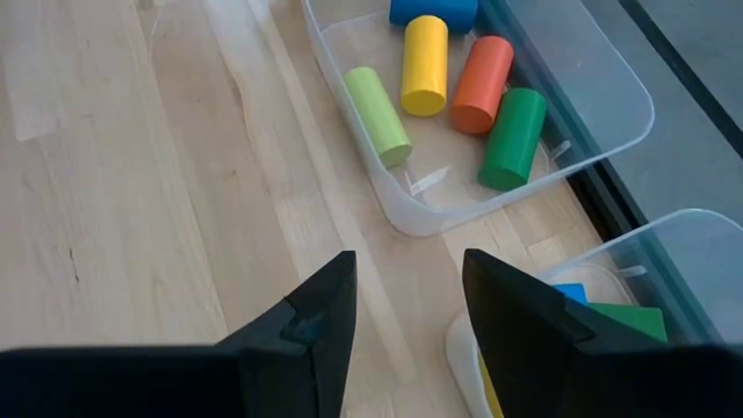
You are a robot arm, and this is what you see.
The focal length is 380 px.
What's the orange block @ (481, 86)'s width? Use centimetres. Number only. 3.0
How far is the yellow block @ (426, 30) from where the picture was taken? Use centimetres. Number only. 25.5
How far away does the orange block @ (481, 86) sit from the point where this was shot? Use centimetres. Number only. 24.5
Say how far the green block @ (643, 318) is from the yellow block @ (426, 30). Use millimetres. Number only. 224
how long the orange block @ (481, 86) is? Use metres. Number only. 0.069
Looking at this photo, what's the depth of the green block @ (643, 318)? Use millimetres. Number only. 216
